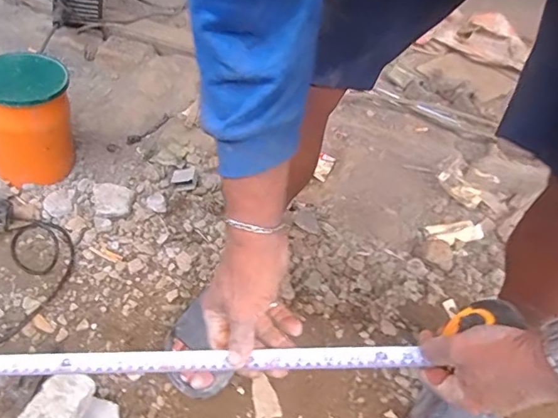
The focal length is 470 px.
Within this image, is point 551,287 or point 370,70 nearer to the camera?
point 370,70

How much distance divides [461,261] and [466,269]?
19 mm

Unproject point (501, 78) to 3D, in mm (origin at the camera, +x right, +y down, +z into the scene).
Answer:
(700, -422, 1697)

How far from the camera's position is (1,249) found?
0.804 metres

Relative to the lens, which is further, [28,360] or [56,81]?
[56,81]

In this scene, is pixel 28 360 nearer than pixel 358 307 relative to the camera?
Yes

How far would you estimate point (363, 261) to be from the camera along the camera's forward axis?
974 mm

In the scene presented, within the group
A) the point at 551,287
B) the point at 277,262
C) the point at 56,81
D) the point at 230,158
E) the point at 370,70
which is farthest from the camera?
the point at 56,81

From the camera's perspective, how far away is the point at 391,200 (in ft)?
3.667

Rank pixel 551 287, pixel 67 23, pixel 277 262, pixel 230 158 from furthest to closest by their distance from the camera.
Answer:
1. pixel 67 23
2. pixel 551 287
3. pixel 277 262
4. pixel 230 158

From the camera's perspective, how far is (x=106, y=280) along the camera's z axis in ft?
2.674

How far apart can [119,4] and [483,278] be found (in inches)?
58.54

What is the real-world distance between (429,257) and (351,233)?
0.510 ft

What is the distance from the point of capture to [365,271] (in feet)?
3.156

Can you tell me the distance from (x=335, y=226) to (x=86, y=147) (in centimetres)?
59.0

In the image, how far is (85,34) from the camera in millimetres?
1284

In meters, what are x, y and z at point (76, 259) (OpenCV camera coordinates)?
(-0.375, 0.094, 0.824)

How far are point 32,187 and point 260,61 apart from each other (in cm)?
75.3

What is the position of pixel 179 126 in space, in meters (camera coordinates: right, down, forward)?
(-0.247, -0.200, 1.129)

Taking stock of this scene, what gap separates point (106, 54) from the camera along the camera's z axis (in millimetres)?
1272

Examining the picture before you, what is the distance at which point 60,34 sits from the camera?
1.251 meters

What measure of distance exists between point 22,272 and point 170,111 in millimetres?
556

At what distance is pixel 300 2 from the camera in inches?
13.03
